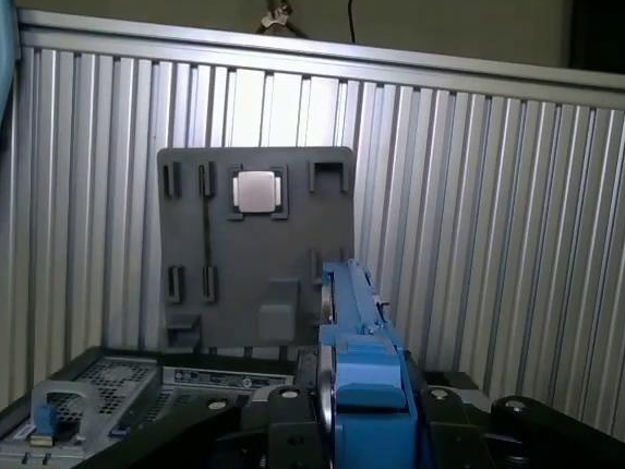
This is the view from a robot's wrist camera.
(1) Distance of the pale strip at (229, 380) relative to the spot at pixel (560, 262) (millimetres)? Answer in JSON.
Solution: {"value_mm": 392}
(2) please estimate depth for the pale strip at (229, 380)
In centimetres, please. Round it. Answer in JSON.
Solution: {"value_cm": 46}
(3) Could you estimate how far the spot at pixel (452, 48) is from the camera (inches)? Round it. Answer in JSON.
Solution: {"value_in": 48}
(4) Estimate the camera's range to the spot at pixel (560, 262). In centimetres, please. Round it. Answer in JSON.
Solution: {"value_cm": 48}
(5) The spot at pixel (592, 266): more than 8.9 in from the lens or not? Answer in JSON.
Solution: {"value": true}
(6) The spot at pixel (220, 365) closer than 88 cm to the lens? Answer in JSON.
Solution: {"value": true}
